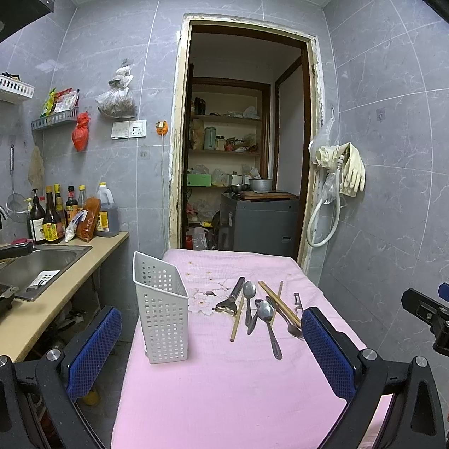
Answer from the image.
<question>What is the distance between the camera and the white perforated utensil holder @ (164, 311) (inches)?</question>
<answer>Roughly 12 in</answer>
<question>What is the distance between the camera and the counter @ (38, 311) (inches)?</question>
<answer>Roughly 15 in</answer>
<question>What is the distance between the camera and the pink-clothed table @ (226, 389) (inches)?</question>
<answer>Roughly 11 in</answer>
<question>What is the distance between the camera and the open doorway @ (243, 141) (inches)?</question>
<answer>Roughly 83 in</answer>
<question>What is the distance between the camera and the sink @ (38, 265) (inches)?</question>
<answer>Roughly 29 in</answer>
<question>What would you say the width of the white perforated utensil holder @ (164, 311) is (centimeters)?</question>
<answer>Roughly 7 cm</answer>
